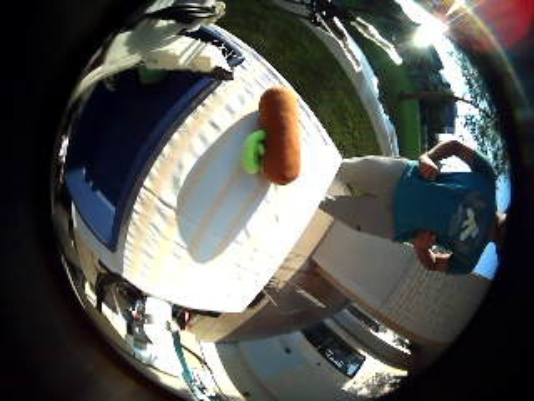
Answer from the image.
For the brown sausage-shaped toy, the width is 6.0 centimetres.
The range from the camera to the brown sausage-shaped toy is 20.2 centimetres.
